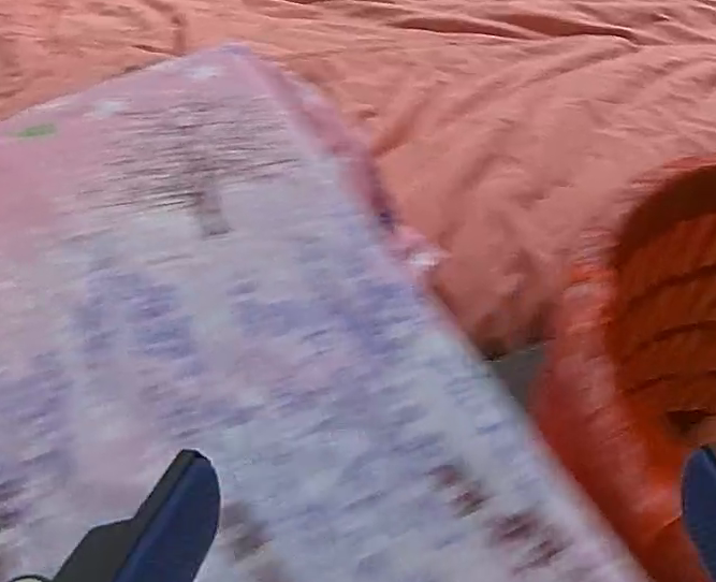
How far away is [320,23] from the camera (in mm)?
1028

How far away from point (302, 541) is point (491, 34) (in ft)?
3.10

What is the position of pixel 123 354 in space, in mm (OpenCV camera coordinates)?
(-89, 24, 239)

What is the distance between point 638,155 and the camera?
27.30 inches

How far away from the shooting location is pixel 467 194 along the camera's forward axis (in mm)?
675

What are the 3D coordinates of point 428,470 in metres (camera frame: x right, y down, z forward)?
(0.021, 0.055, 0.198)

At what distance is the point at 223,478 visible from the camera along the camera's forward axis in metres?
0.20

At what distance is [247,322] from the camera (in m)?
0.25

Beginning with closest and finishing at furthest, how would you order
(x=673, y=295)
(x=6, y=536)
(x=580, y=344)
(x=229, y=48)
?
(x=6, y=536), (x=580, y=344), (x=673, y=295), (x=229, y=48)

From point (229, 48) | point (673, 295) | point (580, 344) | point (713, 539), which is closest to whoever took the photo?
point (713, 539)

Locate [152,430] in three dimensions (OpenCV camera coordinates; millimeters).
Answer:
(-71, 47, 216)

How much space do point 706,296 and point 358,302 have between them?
0.784 feet

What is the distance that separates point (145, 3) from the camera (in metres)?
1.19

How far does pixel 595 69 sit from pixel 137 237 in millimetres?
759

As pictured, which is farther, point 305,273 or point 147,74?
point 147,74

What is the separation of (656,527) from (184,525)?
0.494 feet

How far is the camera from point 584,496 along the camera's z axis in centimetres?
20.7

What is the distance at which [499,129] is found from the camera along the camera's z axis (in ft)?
2.45

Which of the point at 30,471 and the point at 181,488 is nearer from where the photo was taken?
the point at 181,488

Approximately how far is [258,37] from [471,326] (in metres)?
0.67

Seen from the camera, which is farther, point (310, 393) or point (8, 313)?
point (8, 313)

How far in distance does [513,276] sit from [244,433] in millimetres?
433

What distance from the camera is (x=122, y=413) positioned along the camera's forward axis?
0.724ft
